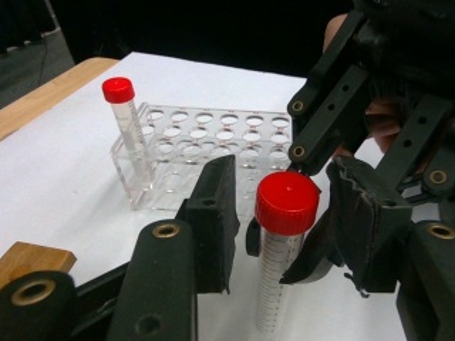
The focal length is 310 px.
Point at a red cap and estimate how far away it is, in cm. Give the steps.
Position in the image: (287, 191)
Opposite edges: (286, 172), (286, 235)
Span in the image = 235 - 172 = 63 px
Actual span ≈ 2.2 cm
Distance from the camera = focal length · actual span / span in the image = 310 · 2.2 / 63 = 10.8 cm
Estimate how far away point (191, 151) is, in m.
0.261
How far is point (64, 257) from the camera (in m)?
0.167
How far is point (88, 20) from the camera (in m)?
1.271
